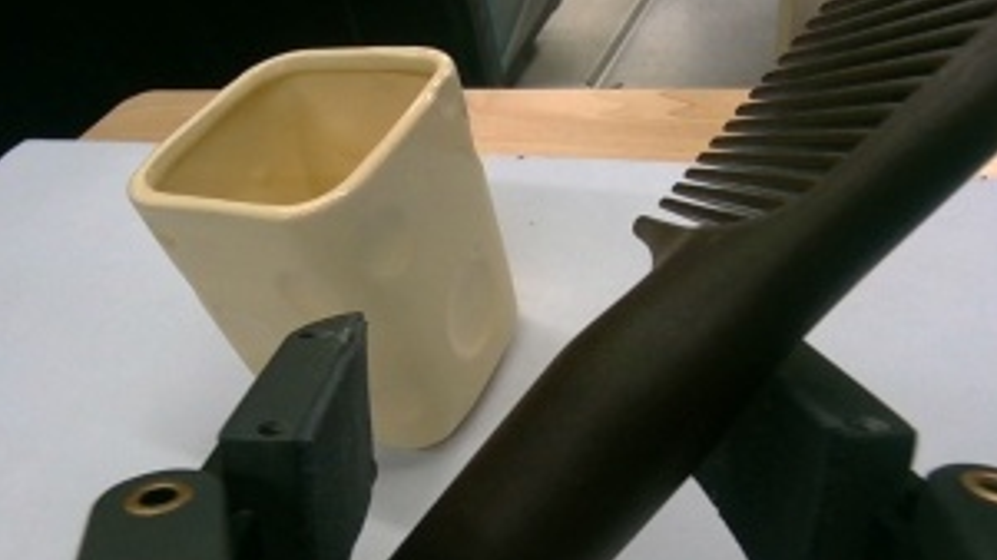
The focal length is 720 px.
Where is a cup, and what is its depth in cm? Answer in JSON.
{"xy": [336, 226], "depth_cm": 18.1}
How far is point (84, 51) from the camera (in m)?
1.164
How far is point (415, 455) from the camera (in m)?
0.260
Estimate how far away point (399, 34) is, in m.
1.378
